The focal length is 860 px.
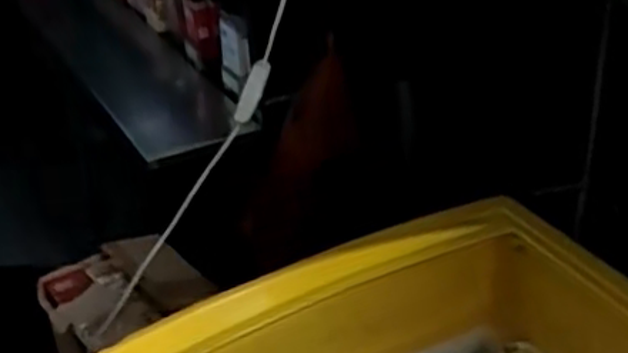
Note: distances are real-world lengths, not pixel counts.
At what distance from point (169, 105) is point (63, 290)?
606 millimetres

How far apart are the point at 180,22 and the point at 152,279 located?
547 mm

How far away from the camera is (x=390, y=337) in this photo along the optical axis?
0.793 m

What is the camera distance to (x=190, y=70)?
4.329 feet

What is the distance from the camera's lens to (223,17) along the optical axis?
115.6 centimetres

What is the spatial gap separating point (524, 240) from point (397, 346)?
15.1cm

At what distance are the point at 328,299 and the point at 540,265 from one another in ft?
0.655

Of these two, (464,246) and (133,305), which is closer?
(464,246)

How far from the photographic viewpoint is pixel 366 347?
31.00 inches

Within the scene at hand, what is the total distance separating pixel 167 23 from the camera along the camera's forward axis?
4.626 feet

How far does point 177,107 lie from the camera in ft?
4.888

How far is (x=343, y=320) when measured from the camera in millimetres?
741

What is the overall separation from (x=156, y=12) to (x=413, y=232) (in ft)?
2.645

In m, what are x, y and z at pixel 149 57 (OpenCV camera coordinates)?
(-0.269, -0.193, 1.393)

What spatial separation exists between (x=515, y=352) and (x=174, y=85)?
0.821 meters

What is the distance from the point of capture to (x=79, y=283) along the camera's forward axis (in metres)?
0.993

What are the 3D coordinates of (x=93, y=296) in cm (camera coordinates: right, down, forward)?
(-24.8, 13.5, 94.8)

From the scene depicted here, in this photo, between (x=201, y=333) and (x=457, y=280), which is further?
(x=457, y=280)

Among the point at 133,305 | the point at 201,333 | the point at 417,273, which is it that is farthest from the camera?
the point at 133,305

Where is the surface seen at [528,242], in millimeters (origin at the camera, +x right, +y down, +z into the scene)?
(192, 59, 783)

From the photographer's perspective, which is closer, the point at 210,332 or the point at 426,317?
the point at 210,332

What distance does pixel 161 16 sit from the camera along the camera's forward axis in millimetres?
1409

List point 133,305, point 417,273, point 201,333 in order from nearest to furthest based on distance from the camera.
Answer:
point 201,333
point 417,273
point 133,305
